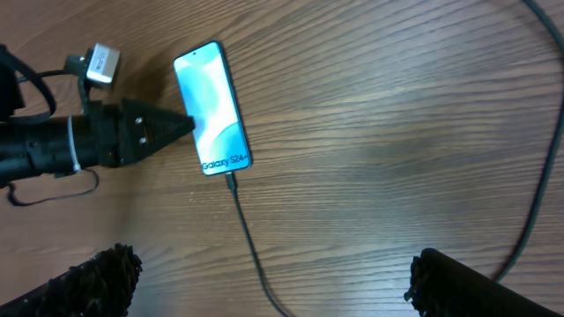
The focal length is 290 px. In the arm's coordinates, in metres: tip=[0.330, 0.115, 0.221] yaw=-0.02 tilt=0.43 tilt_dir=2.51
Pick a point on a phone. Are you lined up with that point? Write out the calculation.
Phone: pixel (200, 66)
Where the gripper would land: (356, 154)
Offset right in the picture ≈ -0.191 m
Offset up in the picture ≈ 0.097 m
Picture right, in the arm's axes = (cos(yaw), sin(yaw)) = (cos(-0.02), sin(-0.02)) = (1.000, -0.020)
Picture up, in the arm's axes = (-sin(yaw), cos(yaw)) = (0.020, 1.000)
Move = offset right * picture right + offset up * picture up = -0.191 * (1.000, -0.020) + 0.097 * (0.020, 1.000) = (-0.189, 0.101) m
Target = tip + move = (0.330, 0.115) + (-0.189, 0.101) = (0.141, 0.216) m
Distance to move = sqrt((-0.189)^2 + 0.101^2) = 0.214 m
Lined up (within 0.02 m)? 0.214 >= 0.02, so no
